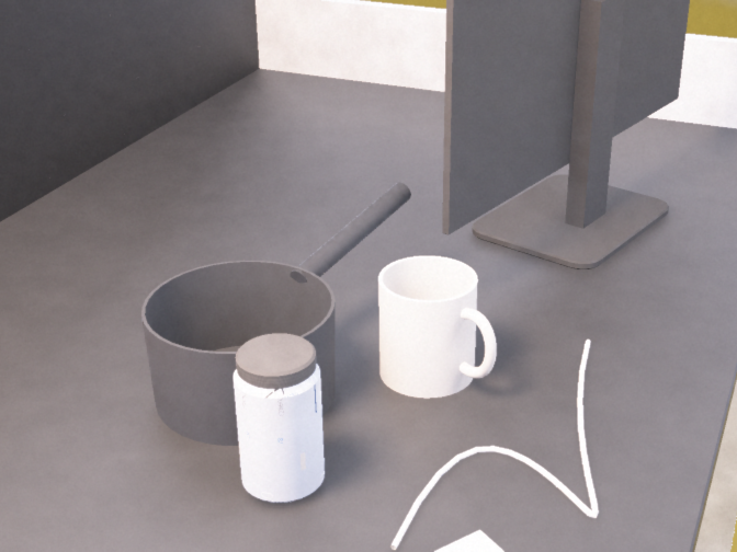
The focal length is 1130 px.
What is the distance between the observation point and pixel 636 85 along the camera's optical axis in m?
1.400

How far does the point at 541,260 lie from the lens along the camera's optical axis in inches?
50.57

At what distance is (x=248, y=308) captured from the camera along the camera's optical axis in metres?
1.103

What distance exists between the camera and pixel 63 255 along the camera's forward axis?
51.65 inches

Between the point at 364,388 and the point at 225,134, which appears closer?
the point at 364,388

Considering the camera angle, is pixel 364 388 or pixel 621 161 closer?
pixel 364 388

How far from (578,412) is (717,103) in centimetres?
81.4

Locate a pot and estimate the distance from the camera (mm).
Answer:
[238,317], 1106 mm

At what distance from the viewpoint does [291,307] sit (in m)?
1.091

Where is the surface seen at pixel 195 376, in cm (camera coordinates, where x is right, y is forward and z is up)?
(-14.4, 95.1, -8.4)

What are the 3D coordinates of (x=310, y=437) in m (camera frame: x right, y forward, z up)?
(-0.045, 0.888, -0.127)

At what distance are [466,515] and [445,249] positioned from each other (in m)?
0.475

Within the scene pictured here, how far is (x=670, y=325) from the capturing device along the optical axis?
1.149 metres

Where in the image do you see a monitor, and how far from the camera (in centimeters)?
(552, 117), 125.0 centimeters

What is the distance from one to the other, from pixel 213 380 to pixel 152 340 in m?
0.066

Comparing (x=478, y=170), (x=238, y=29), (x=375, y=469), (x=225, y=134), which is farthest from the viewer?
(x=238, y=29)

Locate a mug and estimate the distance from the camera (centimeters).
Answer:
(431, 329), 100.6 centimeters

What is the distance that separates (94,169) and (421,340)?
70.5 cm

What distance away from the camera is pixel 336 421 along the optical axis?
1010 mm

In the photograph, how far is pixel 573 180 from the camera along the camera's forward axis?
1.317m
